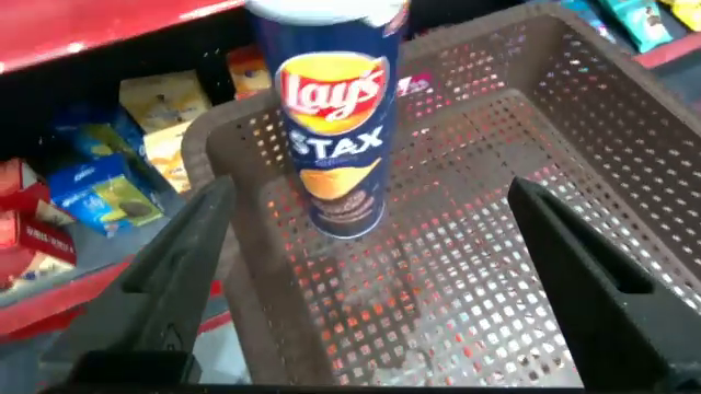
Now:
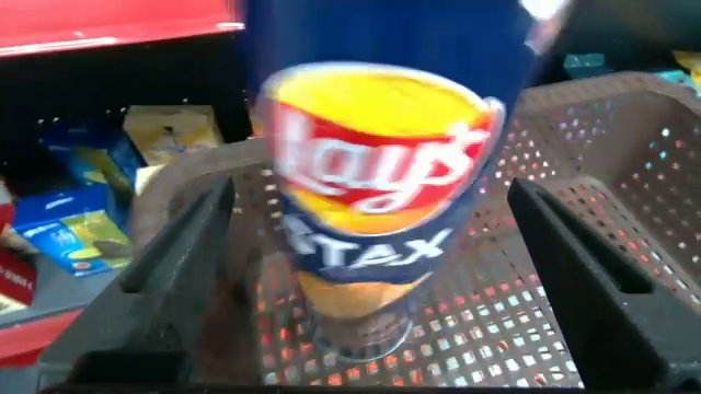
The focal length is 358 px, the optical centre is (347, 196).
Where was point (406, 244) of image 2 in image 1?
[358, 137]
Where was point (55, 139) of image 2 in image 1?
[60, 121]
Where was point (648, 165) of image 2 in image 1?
[550, 75]
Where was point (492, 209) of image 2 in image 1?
[436, 125]
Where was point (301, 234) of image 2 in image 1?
[301, 141]
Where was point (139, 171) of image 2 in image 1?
[145, 138]
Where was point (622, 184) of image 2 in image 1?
[534, 91]
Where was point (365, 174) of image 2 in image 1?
[328, 100]
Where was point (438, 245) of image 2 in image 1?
[377, 137]
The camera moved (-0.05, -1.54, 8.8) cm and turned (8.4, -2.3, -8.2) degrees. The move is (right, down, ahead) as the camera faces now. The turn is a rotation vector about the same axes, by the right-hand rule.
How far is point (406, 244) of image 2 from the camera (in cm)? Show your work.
Match in image 1: (358, 137)
Lens distortion: small
With the camera's turn undone = (358, 137) rotated by (-8.4, 2.3, 8.2) degrees = (377, 193)
Disparity in y = 193 - 244 = -51 px
Pixels from centre = 193 - 196 = -3 px
Depth = (focal length × move down - pixels from centre × move ahead) / disparity = (358 × (-1.54) - (-3) × 8.8) / (-51) = (-551.32 - (-26.4)) / (-51) = -524.92 / (-51) = 10.3 cm
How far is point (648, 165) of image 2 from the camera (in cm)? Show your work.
Match in image 1: (550, 75)
Lens distortion: small
With the camera's turn undone = (550, 75) rotated by (-8.4, 2.3, 8.2) degrees = (574, 159)
Disparity in x = 574 - 648 = -74 px
Pixels from centre = 574 - 347 = 227 px
Depth = (focal length × move right - pixels from centre × move ahead) / disparity = (358 × (-0.05) - 227 × 8.8) / (-74) = (-17.9 - 1997.6) / (-74) = -2015.5 / (-74) = 27.2 cm
